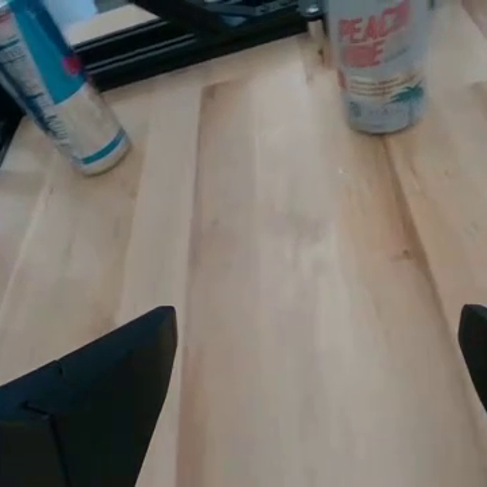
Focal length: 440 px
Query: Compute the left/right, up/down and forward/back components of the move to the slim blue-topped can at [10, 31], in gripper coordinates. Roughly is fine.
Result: Go 7 inches left, 3 inches up and 8 inches forward.
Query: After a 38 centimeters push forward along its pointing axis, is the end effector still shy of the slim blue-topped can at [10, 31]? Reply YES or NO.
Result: NO.
